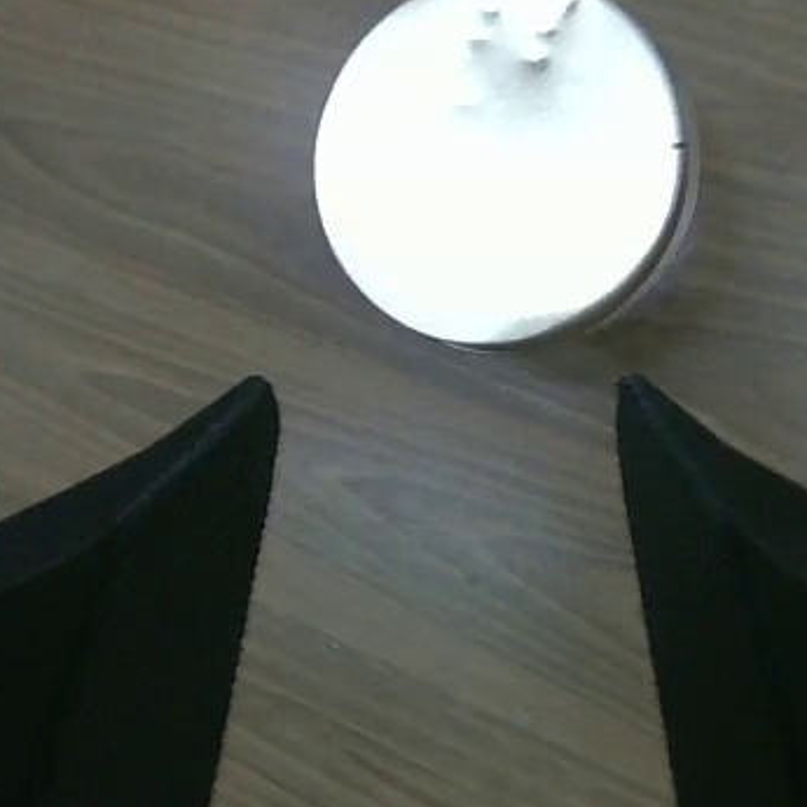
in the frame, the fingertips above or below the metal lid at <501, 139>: Below.
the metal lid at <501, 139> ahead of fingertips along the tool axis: 6 centimeters.
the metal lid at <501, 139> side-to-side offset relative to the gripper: Right by 1 centimeter.
